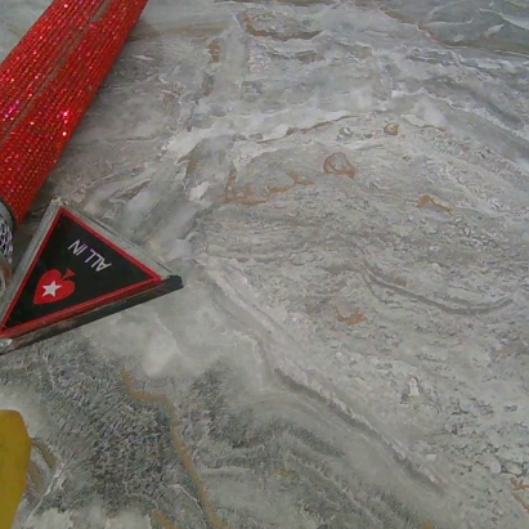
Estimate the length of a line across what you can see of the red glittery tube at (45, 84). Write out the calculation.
True span ≈ 3.9 cm
Endpoints: (8, 55), (81, 114)
Span in the image = √((81 - 8)² + (114 - 55)²) = 94 px
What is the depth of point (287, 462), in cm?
14.6
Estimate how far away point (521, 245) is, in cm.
18.8
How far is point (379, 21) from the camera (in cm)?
29.0
